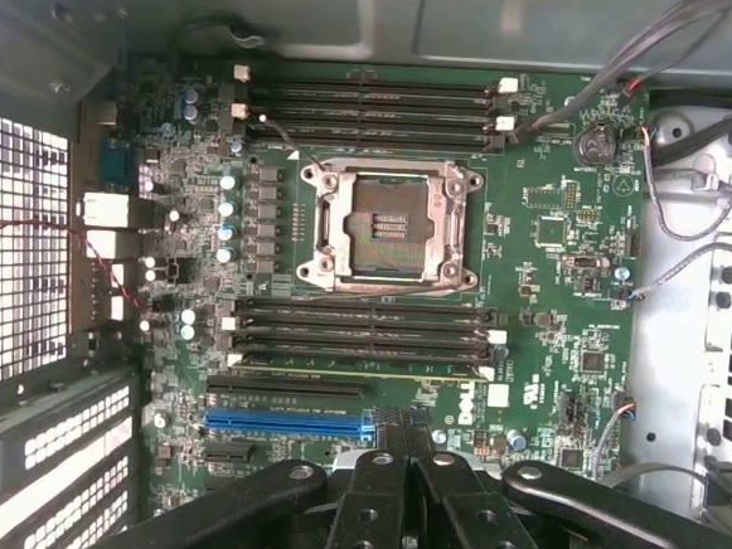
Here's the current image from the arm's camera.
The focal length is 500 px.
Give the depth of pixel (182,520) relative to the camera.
Approximately 3 inches
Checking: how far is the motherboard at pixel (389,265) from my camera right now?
Approximately 11 inches
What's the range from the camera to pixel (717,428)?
Approximately 12 inches
